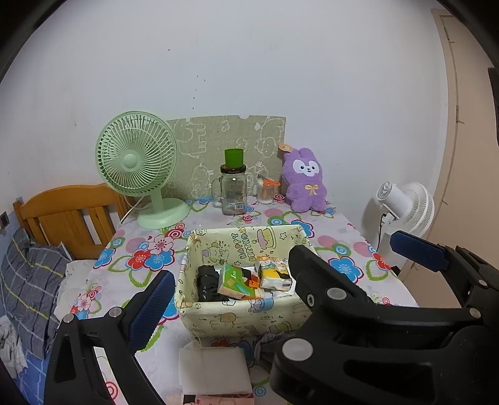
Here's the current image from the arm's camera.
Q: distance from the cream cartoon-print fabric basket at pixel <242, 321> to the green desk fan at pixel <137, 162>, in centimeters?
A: About 37.8 centimeters
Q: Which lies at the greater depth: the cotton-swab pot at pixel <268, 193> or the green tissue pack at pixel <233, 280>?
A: The cotton-swab pot
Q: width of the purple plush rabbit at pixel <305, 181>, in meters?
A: About 0.135 meters
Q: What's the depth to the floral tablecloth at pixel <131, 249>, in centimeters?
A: About 41.2 centimeters
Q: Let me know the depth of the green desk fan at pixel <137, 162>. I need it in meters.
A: About 0.358 meters
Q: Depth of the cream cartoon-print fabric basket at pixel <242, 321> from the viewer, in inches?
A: About 8.3 inches
